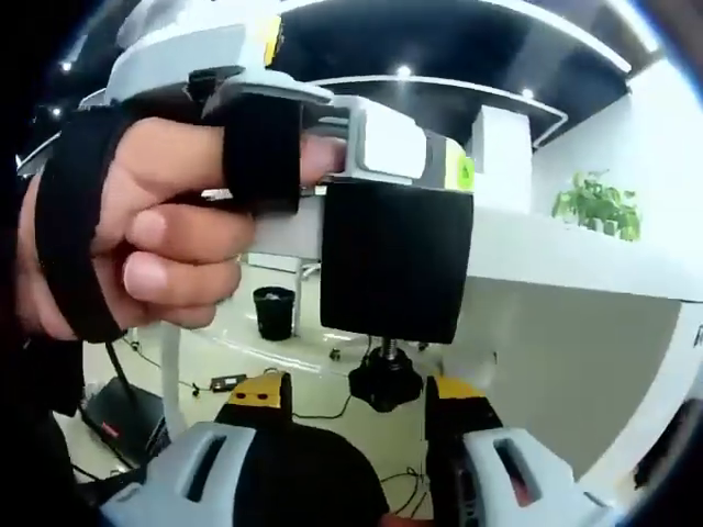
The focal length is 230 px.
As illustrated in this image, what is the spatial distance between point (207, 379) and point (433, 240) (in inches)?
48.80

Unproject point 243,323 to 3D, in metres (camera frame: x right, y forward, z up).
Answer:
(-0.849, 1.473, -0.428)

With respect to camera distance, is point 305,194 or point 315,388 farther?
point 315,388

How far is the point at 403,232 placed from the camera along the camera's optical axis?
73 mm

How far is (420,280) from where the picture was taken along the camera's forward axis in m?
0.074

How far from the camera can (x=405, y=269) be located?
0.244 ft

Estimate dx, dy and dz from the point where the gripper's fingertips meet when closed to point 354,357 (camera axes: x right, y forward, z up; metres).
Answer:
(-0.053, 1.120, -0.479)

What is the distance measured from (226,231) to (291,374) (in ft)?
3.812

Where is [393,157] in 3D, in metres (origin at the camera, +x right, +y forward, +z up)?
(0.010, 0.067, 0.034)

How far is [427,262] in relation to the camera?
0.073 metres

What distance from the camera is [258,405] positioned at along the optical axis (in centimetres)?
7.0

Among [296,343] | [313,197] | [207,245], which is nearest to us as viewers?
[207,245]

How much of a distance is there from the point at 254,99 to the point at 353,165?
1.34 inches

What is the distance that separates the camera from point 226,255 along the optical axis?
7.0 cm

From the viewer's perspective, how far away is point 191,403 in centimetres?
65.8

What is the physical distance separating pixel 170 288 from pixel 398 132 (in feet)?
0.281

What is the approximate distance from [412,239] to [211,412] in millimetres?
1061

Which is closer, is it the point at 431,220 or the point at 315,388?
the point at 431,220

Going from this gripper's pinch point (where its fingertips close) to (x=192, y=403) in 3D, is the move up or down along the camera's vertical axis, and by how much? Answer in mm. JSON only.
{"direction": "down", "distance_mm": 549}

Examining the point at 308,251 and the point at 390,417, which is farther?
the point at 390,417

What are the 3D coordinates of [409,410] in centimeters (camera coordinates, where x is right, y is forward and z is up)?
(20.7, 85.0, -63.8)

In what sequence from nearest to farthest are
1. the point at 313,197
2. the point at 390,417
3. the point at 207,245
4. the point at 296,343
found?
1. the point at 207,245
2. the point at 313,197
3. the point at 390,417
4. the point at 296,343

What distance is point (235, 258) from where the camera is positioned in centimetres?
8.1

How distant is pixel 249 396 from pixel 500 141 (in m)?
3.371

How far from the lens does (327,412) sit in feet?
2.672

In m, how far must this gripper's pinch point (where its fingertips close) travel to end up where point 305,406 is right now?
0.927

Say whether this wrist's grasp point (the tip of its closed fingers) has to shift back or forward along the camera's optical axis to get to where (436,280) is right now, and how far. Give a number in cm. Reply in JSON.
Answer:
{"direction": "back", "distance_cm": 5.5}
